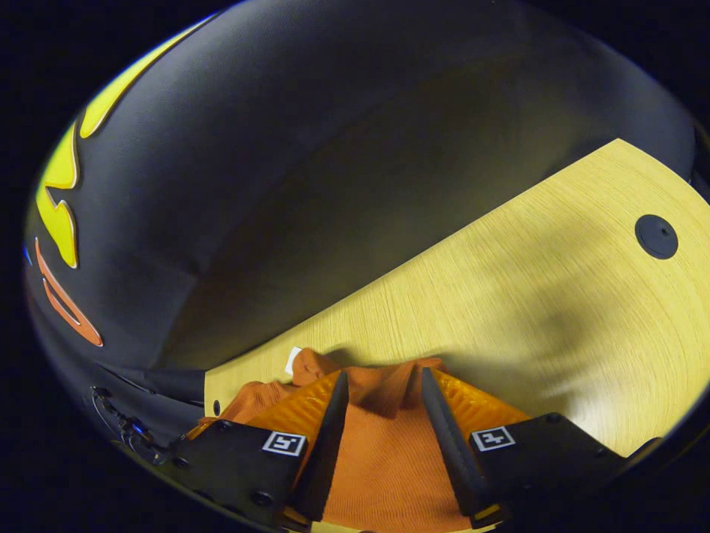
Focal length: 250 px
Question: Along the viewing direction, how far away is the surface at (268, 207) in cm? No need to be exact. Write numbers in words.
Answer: Sixteen centimetres.

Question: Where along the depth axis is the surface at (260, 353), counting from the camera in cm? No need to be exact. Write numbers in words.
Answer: Thirty-three centimetres.

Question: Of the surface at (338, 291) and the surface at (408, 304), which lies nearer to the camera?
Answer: The surface at (408, 304).

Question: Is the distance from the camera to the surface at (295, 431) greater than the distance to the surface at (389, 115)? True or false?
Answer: False.

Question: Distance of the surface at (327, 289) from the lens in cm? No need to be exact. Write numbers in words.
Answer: Twenty-five centimetres.

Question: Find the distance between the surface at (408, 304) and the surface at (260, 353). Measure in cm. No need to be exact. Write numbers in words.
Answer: Twenty-five centimetres.

